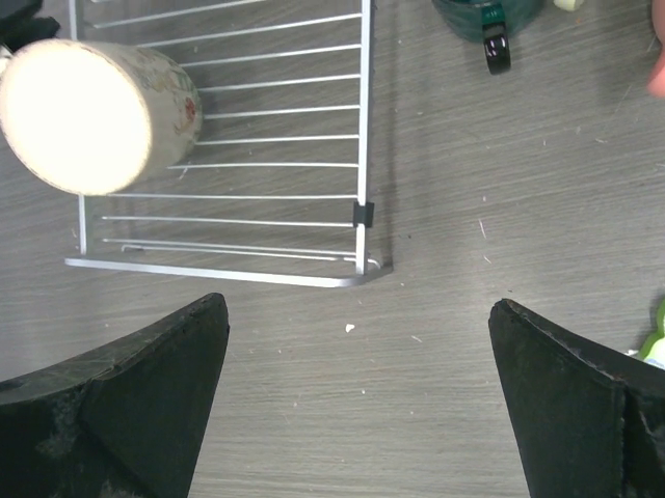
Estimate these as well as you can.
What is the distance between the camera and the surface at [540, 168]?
~0.346 metres
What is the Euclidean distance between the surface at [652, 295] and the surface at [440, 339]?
~0.170 metres
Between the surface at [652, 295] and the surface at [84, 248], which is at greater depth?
the surface at [84, 248]
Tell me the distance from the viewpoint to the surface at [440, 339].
~0.392 metres
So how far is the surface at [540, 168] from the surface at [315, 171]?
~0.199 metres
